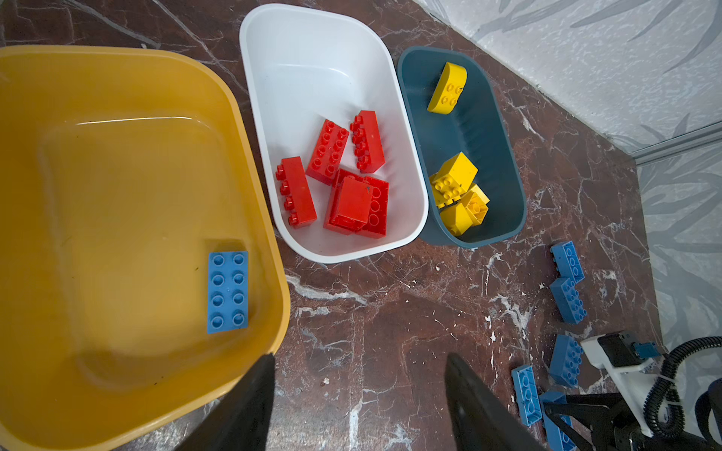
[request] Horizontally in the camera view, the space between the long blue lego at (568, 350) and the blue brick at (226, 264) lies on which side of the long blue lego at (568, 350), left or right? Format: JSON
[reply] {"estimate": "left"}
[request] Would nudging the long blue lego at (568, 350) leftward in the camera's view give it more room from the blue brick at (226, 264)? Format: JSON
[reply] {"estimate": "no"}
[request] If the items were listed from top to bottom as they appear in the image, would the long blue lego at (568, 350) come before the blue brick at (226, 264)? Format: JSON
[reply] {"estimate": "no"}
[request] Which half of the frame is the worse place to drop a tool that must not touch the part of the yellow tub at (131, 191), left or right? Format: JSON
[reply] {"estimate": "left"}
